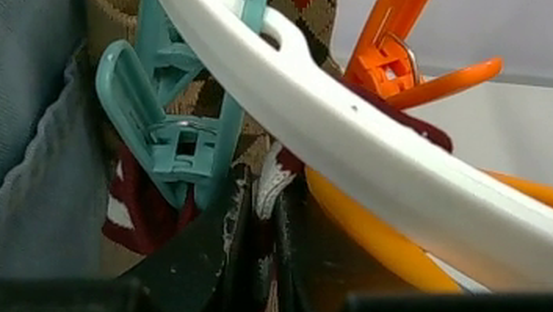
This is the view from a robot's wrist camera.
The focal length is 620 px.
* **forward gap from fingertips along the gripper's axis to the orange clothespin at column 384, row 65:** 3 centimeters
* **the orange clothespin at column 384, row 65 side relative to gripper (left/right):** right
